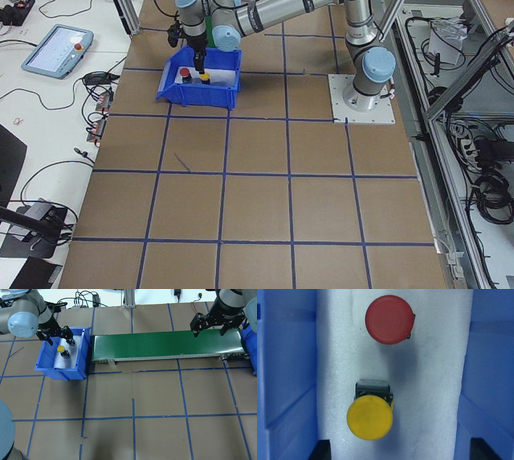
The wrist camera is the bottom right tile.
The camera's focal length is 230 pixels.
- Measured side to side, is the red button seen at (389, 319) larger than 1in?
- Yes.
- check: width of the yellow button seen at (370, 417) < 1in?
- No.
- What distance separates the red button seen at (389, 319) from the camera? Roughly is fine.
- 7in.
